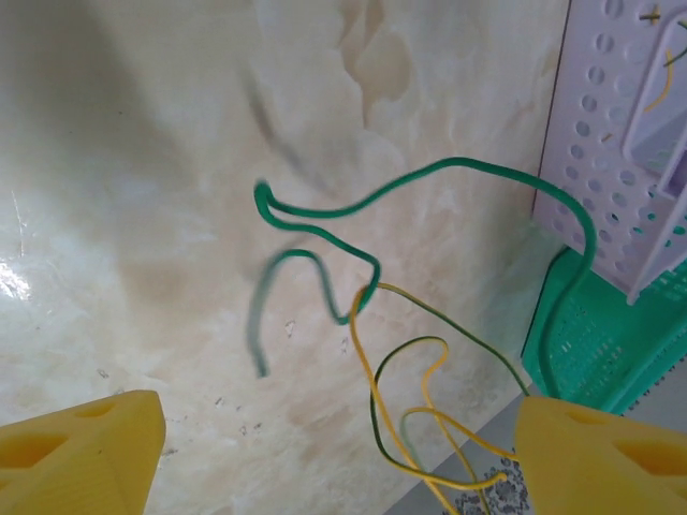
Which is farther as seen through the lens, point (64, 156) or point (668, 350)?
point (668, 350)

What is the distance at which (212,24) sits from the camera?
4.56 inches

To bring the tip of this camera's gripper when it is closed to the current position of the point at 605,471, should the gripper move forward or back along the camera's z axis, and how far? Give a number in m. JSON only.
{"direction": "back", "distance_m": 0.029}

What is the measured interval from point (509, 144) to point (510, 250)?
0.103 metres

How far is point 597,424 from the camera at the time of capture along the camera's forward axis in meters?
0.076

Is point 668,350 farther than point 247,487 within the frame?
Yes

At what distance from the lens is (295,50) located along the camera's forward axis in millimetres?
134

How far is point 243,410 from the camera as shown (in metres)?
0.235

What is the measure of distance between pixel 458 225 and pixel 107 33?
199mm

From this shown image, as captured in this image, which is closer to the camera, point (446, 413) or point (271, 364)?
point (271, 364)

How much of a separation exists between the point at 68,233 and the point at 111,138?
3.2 centimetres

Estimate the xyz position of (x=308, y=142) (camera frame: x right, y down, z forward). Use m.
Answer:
(-0.010, -0.044, 0.157)

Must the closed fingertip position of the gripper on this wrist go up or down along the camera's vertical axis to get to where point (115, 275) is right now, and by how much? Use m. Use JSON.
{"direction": "up", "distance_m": 0.029}

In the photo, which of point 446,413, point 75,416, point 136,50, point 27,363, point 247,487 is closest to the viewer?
point 75,416

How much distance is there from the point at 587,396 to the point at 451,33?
0.343 m

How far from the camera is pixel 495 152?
229 millimetres

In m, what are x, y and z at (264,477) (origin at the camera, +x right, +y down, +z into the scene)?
(-0.051, 0.155, 0.299)

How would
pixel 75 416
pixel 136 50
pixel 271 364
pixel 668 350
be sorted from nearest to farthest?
pixel 75 416 → pixel 136 50 → pixel 271 364 → pixel 668 350

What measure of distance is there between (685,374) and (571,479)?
781 millimetres

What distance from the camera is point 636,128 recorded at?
0.629 feet

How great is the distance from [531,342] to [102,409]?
1.495 ft

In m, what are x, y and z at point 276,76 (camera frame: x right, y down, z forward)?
(-0.019, -0.059, 0.135)

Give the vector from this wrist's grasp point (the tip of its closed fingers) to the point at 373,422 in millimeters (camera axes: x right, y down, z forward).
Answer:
(30, 102, 262)

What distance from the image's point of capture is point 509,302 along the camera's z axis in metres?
0.374

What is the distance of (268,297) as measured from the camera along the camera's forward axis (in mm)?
193

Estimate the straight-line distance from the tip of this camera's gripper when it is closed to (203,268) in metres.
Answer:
0.092

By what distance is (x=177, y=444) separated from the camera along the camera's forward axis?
21.9cm
